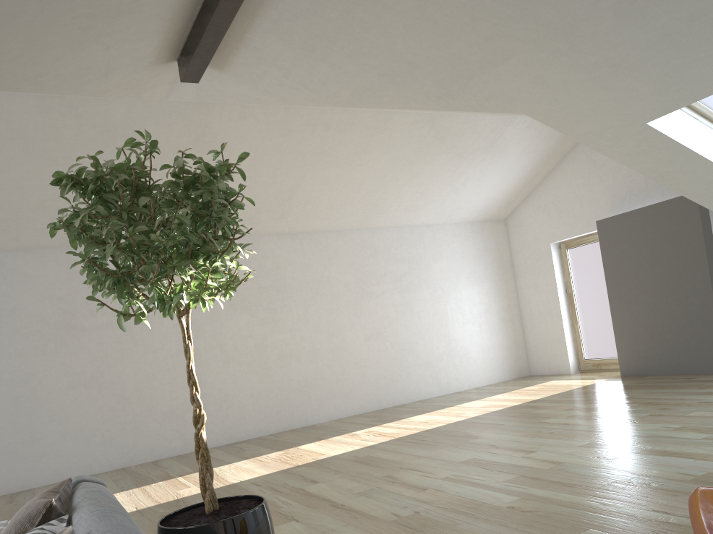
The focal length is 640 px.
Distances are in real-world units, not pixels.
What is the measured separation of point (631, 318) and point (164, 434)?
6393 mm

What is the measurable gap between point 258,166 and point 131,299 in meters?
5.56

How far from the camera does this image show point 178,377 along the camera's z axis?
839 cm

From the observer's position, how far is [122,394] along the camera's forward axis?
8062 mm

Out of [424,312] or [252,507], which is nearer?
[252,507]

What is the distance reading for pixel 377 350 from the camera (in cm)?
971

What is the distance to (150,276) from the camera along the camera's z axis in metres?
2.26

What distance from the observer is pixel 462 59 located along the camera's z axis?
4905 millimetres

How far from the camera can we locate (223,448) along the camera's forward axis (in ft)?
26.8

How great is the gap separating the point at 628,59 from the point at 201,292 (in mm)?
3576

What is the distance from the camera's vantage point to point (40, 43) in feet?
14.0

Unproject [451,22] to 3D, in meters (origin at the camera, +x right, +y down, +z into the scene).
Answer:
(0.66, -1.68, 4.53)

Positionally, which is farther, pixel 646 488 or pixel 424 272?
pixel 424 272

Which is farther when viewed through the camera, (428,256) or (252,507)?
(428,256)

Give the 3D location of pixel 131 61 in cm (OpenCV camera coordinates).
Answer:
(-171, -156, 523)

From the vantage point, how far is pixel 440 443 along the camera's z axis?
19.7 ft

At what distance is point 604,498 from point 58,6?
4213 mm

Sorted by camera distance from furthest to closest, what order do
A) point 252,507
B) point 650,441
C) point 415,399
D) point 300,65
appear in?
point 415,399
point 300,65
point 650,441
point 252,507

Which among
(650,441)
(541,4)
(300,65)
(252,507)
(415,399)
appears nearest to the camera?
(252,507)

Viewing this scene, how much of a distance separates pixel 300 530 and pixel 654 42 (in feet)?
12.9

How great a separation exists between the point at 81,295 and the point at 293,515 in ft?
16.3

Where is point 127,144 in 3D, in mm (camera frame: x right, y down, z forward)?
(-871, -465, 2577)

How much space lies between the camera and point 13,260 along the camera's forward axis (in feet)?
25.7
